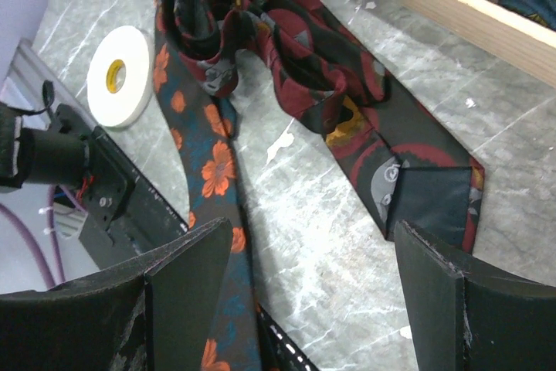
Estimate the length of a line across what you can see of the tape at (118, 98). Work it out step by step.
Real size ≈ 12.4 cm
Edge pixels: (117, 127), (121, 26)
Apparent size = √((121 − 117)² + (127 − 26)²) = 101 px
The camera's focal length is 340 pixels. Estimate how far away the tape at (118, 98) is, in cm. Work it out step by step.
Distance = focal length × real size / apparent size = 340 × 12.4 / 101 = 41.7 cm
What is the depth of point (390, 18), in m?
0.252
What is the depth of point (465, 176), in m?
0.214
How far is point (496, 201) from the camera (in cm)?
21.0
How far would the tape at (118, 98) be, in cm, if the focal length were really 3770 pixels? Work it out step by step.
Distance = focal length × real size / apparent size = 3770 × 12.4 / 101 = 462.9 cm
